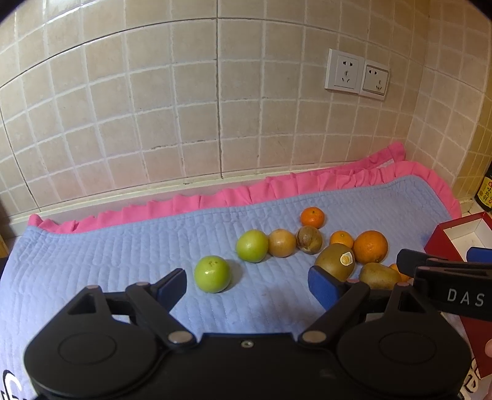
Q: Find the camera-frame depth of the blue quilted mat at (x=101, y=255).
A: I'd say 30.5cm.
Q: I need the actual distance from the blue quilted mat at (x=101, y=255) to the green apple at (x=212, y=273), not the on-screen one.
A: Close to 18.8cm.
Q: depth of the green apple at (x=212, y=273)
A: Roughly 27.3cm.
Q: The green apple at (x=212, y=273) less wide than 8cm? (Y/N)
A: Y
